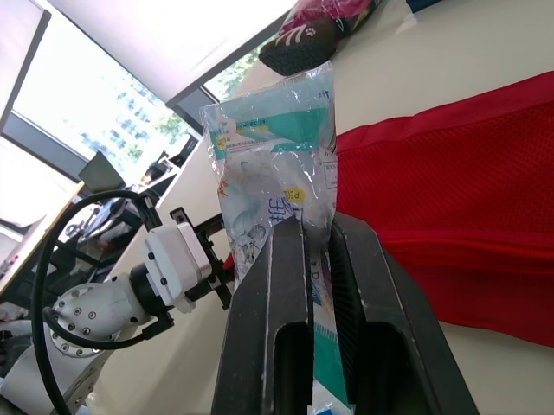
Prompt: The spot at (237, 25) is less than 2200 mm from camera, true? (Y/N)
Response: Y.

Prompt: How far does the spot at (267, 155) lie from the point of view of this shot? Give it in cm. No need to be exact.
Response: 10 cm.

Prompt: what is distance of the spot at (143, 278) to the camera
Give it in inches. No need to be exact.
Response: 11 in.

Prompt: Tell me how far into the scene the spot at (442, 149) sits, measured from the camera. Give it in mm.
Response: 255 mm.

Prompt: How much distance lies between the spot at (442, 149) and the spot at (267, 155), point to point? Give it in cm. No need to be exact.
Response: 20 cm.

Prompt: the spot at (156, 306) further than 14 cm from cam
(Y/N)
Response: Y.

